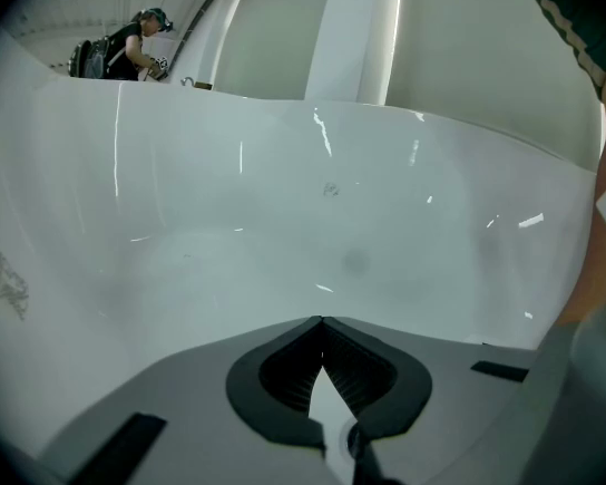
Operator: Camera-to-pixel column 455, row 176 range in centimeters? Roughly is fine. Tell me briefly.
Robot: Pixel column 455, row 176 sits about 21 centimetres away.
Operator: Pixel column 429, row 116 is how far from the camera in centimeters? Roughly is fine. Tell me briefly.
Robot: The camera is 22 centimetres from pixel column 429, row 116.
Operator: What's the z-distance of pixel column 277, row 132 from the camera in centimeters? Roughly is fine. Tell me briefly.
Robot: I'd estimate 45 centimetres.
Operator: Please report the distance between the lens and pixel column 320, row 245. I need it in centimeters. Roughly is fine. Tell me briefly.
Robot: 40 centimetres from the camera.
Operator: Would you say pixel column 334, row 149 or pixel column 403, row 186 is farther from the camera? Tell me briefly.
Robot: Pixel column 334, row 149 is the more distant one.
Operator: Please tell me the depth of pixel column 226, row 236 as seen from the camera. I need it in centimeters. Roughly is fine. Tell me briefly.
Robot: Maybe 52 centimetres.
